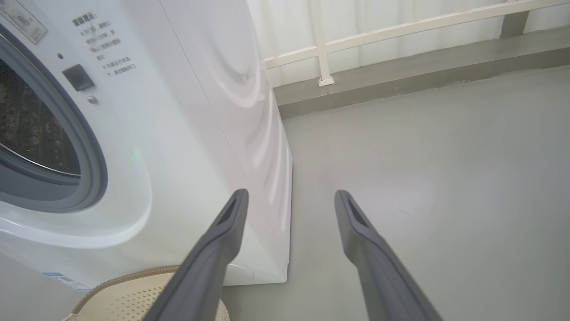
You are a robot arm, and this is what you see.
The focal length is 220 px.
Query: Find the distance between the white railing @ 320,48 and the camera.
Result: Around 96.2 centimeters.
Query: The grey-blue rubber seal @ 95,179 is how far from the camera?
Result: About 29.3 centimeters from the camera.
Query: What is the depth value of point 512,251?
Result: About 39.9 centimeters.
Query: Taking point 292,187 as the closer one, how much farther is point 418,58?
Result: It's 32.4 centimeters deeper.
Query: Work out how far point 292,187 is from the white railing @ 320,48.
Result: It comes to 67.7 centimeters.
